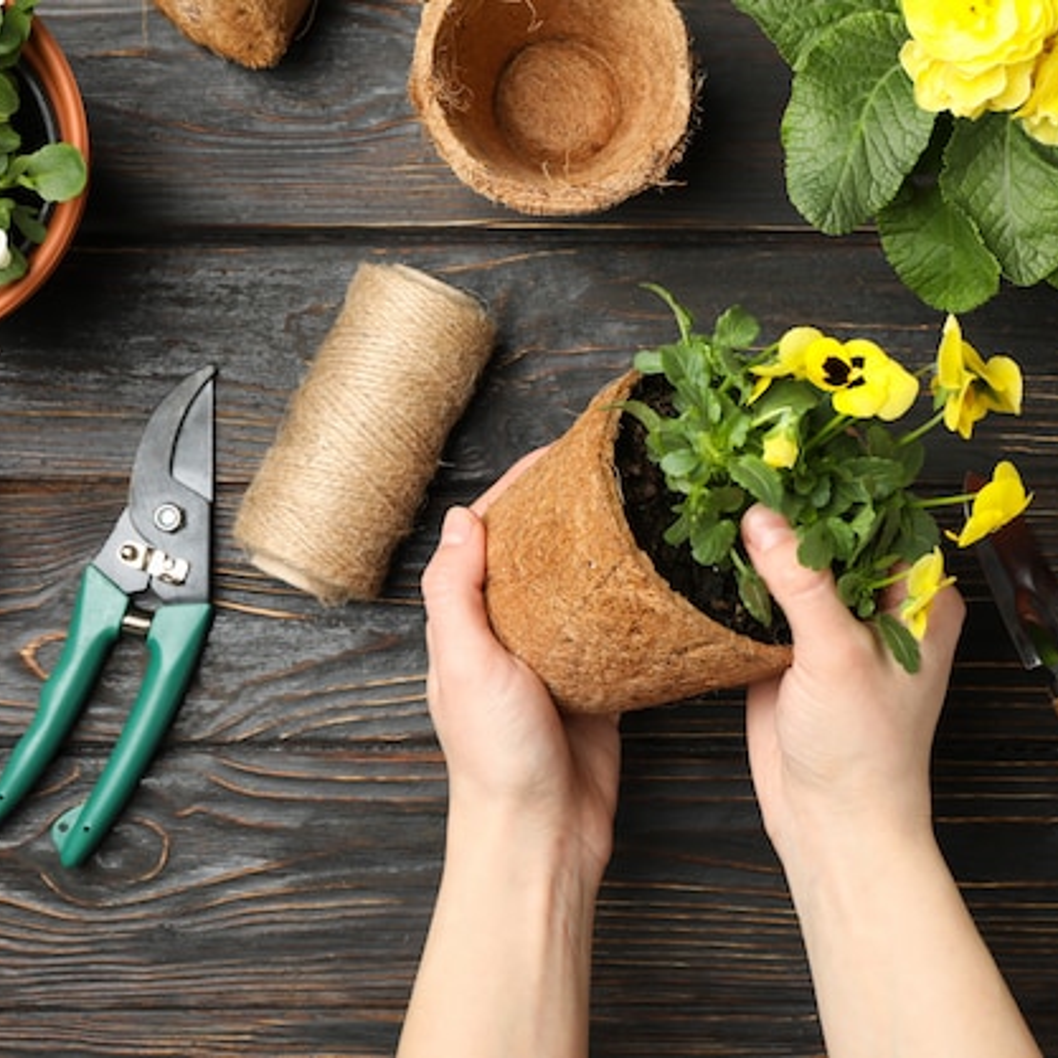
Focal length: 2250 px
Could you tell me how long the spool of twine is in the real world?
about 129 mm

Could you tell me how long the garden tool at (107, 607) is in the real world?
about 202 mm

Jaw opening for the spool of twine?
about 61 mm

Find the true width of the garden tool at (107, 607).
about 52 mm

